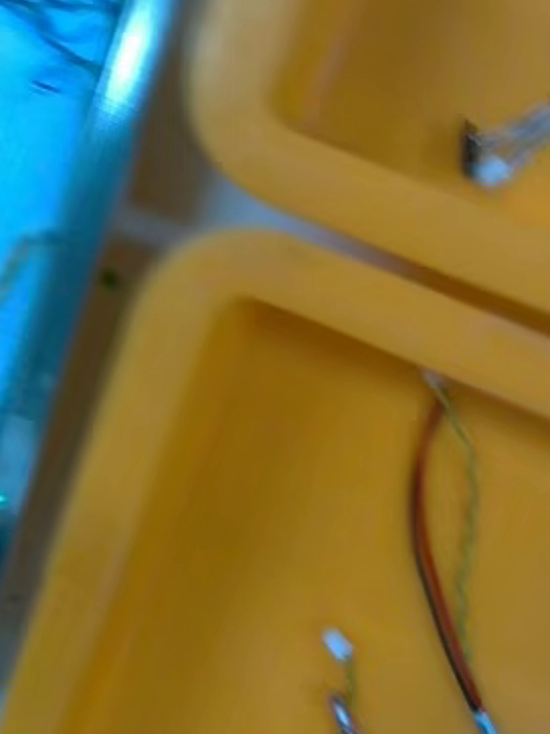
- Find which of the surface at x=506, y=140 and the surface at x=288, y=134 lies farther from the camera.
- The surface at x=506, y=140
- Along the viewing direction, how far away is the surface at x=284, y=581?
- 24.4 cm
- From this vantage point, how far off is the surface at x=33, y=17?
- 22.7 cm
- How far is the surface at x=474, y=508 from where the picture was taken?
- 23.6 cm
